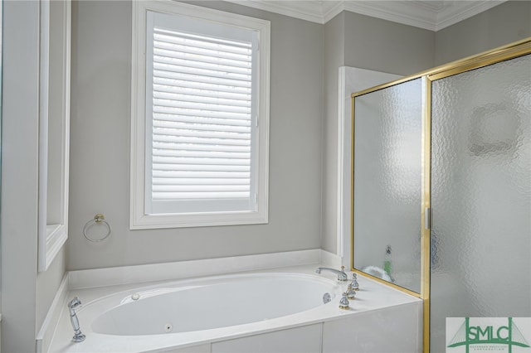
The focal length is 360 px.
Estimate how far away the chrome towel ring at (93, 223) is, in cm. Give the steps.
Edge pixels: (84, 238), (107, 221)
Actual size ≈ 16.8 cm
Size in the image = √((107 - 84)² + (238 - 221)²) = 29 px
Distance from the camera = focal length × actual size / size in the image = 360 × 16.8 / 29 = 208.6 cm
